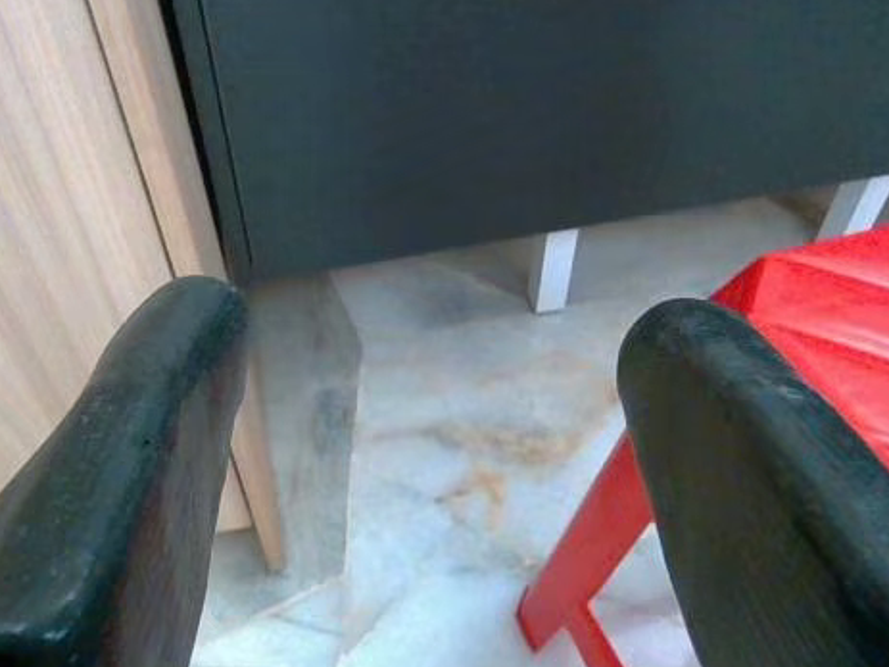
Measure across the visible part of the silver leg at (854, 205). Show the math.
Actual span ≈ 5.4 cm
Endpoints: (836, 196), (877, 216)
Span in the image = sqrt((877 - 836)^2 + (216 - 196)^2) = 46 px
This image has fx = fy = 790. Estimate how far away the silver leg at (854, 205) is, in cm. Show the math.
Depth = focal length * actual span / span in the image = 790 * 5.4 / 46 = 92.7 cm
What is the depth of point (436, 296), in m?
1.024
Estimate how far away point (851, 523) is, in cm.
6.2
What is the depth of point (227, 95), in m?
0.579
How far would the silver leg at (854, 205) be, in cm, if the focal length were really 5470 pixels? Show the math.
Depth = focal length * actual span / span in the image = 5470 * 5.4 / 46 = 642.1 cm
